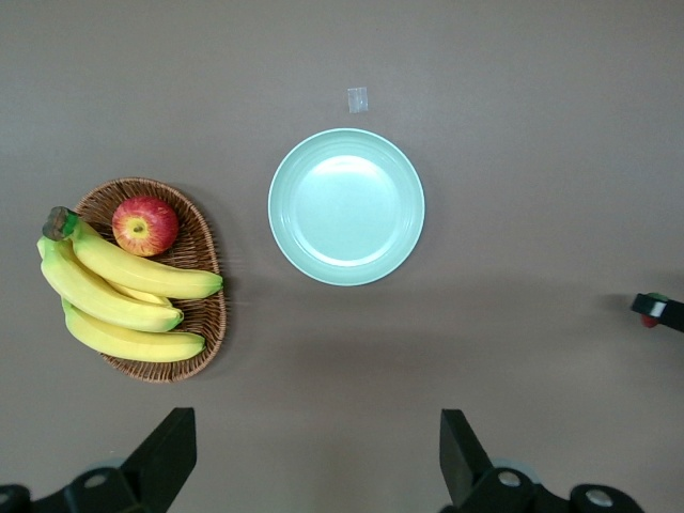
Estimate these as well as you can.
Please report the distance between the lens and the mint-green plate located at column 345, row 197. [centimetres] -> 54.0 centimetres
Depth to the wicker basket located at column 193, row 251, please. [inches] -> 22.1 inches
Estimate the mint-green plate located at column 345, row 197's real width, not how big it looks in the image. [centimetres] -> 19.6 centimetres
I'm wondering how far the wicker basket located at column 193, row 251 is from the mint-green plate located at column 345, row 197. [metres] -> 0.219 metres
